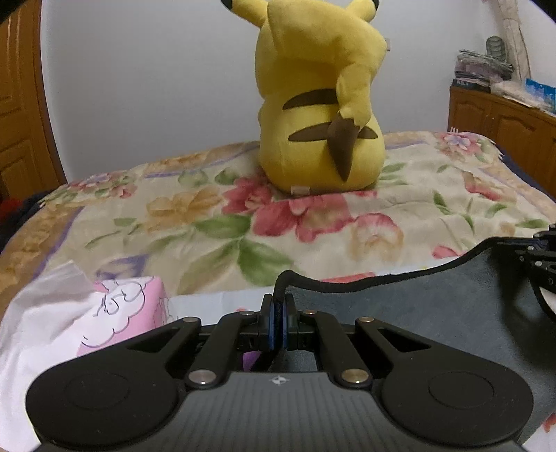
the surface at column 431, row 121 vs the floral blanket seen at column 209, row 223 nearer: the floral blanket seen at column 209, row 223
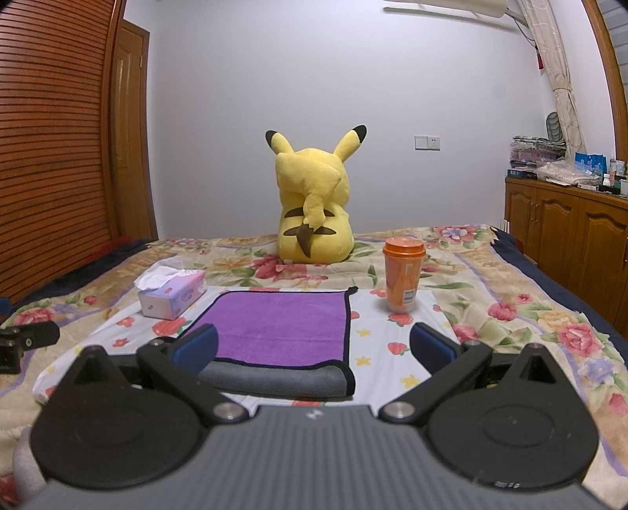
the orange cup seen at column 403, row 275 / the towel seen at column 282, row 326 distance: 233 mm
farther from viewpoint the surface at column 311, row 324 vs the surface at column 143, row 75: the surface at column 143, row 75
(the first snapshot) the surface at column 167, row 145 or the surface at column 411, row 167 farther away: the surface at column 167, row 145
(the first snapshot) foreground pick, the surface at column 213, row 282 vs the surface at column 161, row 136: the surface at column 213, row 282
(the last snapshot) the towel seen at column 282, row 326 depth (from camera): 501 mm
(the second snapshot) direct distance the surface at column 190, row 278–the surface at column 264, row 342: 260 mm
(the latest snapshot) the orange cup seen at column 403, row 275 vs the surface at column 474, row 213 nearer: the orange cup seen at column 403, row 275
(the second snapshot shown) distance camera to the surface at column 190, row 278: 599 mm
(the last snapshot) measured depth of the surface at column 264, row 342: 451 mm
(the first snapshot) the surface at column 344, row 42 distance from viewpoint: 275 mm
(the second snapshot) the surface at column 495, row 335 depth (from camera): 434 mm
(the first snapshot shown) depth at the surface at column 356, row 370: 61 mm
